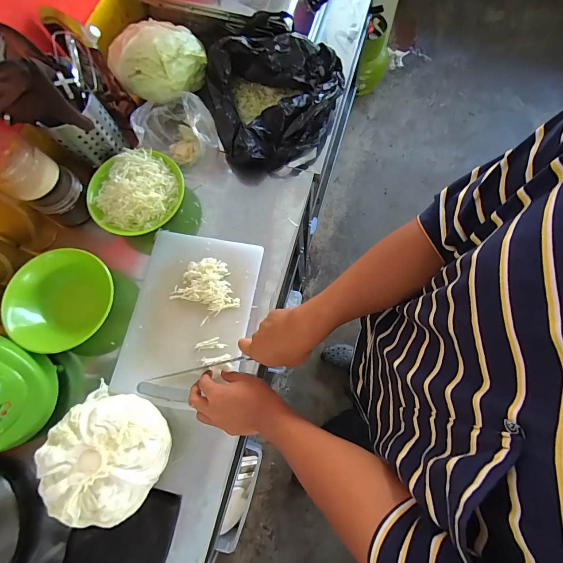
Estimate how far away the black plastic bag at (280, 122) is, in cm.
67.6
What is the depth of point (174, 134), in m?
0.606
